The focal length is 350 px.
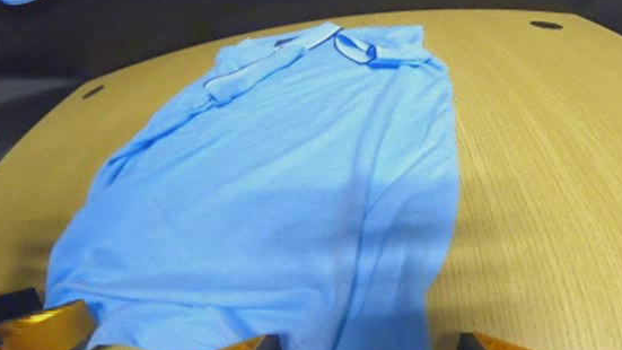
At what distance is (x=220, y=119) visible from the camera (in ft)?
1.180

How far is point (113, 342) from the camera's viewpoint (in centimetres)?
17.1

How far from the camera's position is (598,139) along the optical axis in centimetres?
21.0

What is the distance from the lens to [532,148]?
8.72 inches

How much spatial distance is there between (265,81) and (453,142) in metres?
0.260

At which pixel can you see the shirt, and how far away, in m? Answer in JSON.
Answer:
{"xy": [286, 217], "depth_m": 0.223}

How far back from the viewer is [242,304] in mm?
178

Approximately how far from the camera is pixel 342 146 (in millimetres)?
270

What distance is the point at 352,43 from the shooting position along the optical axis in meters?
0.446

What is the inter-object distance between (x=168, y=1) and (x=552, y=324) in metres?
0.802

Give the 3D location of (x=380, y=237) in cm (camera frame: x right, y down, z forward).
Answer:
(4.0, 4.1, 19.3)

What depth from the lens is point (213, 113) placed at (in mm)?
376

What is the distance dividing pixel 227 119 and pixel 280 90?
0.238 feet

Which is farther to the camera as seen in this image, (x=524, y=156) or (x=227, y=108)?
(x=227, y=108)

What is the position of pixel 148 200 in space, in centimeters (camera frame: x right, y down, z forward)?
(-14.2, 1.9, 27.0)

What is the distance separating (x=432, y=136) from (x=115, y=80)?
2.669 feet

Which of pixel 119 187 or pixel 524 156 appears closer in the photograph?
pixel 524 156

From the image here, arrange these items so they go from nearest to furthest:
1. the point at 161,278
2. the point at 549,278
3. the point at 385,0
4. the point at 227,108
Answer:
the point at 549,278 → the point at 161,278 → the point at 227,108 → the point at 385,0
